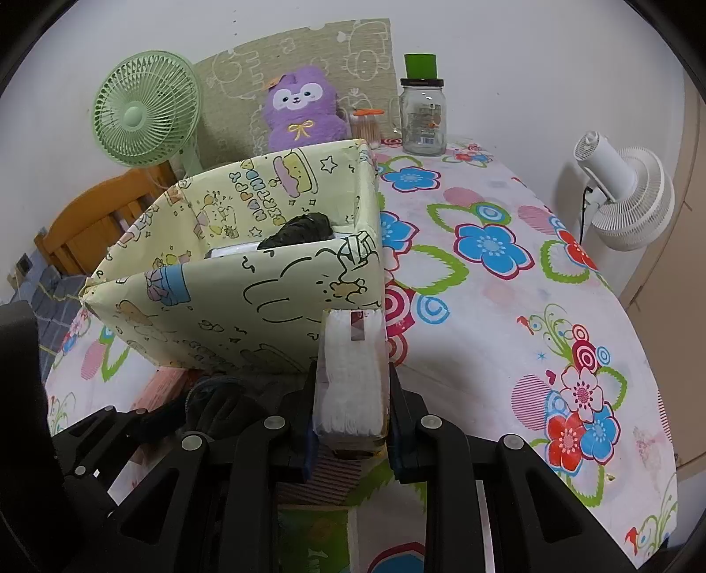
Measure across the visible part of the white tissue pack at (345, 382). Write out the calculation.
Actual size: about 2.5 cm
Endpoints: (316, 382), (388, 384)
Size in the image = sqrt((388 - 316)^2 + (384 - 382)^2) = 72 px
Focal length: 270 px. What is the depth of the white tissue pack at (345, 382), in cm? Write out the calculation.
Depth = focal length * actual size / size in the image = 270 * 2.5 / 72 = 9.4 cm
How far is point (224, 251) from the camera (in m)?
0.268
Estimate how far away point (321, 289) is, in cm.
10.8
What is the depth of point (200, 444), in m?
0.064
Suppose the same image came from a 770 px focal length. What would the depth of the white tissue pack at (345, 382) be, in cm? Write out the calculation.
Depth = focal length * actual size / size in the image = 770 * 2.5 / 72 = 26.7 cm
